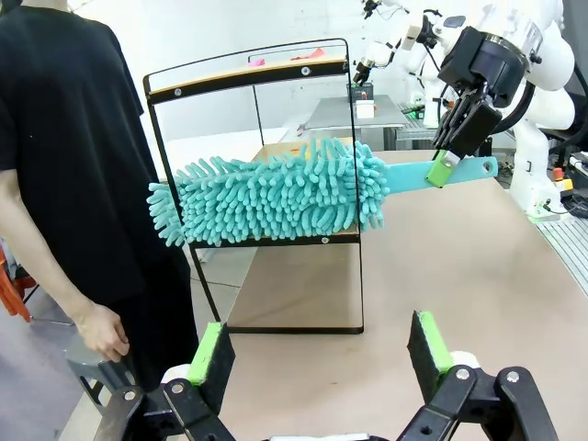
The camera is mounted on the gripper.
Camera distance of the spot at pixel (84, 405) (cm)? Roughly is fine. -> 115 cm
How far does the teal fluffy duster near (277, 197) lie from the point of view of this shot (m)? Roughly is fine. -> 0.34 m
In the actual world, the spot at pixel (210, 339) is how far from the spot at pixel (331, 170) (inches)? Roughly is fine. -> 9 in
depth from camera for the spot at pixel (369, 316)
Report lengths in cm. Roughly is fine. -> 46 cm
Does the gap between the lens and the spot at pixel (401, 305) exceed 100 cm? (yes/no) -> no
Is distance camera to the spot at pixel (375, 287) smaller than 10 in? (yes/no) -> no
